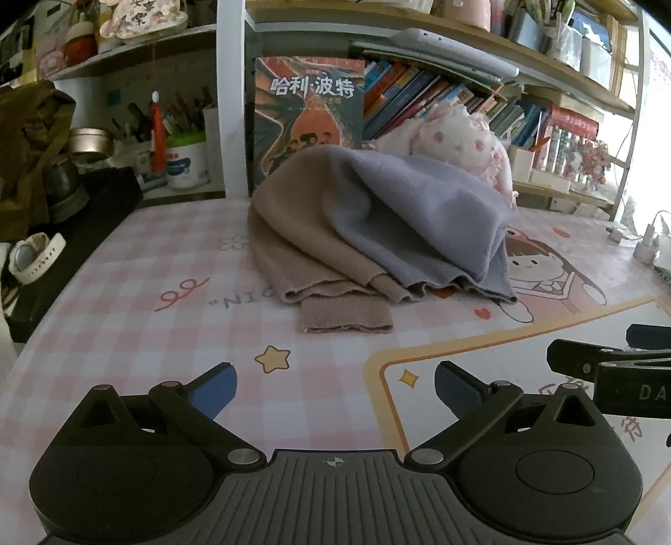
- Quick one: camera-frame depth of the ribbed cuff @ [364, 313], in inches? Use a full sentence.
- The range from the camera to the ribbed cuff @ [364, 313] is 10.1 inches.
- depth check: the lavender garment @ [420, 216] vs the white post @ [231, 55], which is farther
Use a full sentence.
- Comparing the white post @ [231, 55] and the lavender garment @ [420, 216], the more distant object is the white post.
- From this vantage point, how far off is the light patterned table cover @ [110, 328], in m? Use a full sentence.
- The light patterned table cover @ [110, 328] has a depth from the camera of 0.229 meters.
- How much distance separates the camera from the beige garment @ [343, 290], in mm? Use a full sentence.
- The z-distance from the camera to the beige garment @ [343, 290] is 274 millimeters.
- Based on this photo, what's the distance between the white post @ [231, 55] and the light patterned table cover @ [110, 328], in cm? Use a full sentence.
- distance from the white post @ [231, 55] to the light patterned table cover @ [110, 328] is roughly 39.6 centimeters
